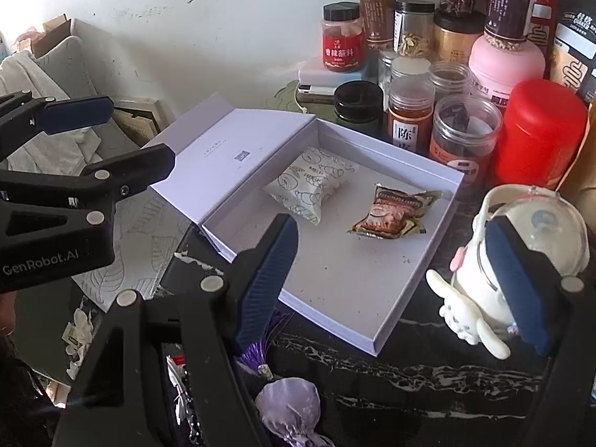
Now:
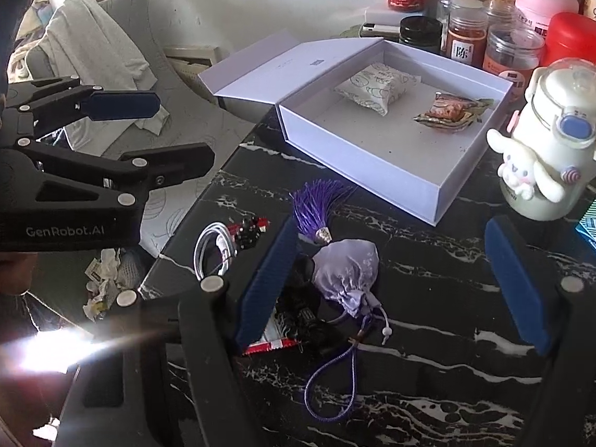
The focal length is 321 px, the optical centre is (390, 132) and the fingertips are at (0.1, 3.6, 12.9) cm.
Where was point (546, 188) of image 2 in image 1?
[490, 346]
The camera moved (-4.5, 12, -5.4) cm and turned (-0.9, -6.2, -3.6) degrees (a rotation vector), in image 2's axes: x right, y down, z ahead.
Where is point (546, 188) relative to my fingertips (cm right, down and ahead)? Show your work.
Match in image 1: (490, 346)
Lens distortion: too large to triangulate
Estimated depth ~ 24.6 cm
Right of the camera ~ 13.2 cm
Down from the camera ~ 4.7 cm
From the fingertips = (right, down, depth) - fingertips = (13.2, 4.7, 24.6) - (0.1, 3.6, 12.9) = (13.1, 1.1, 11.7) cm
Would closing now pinch that exact spot? no
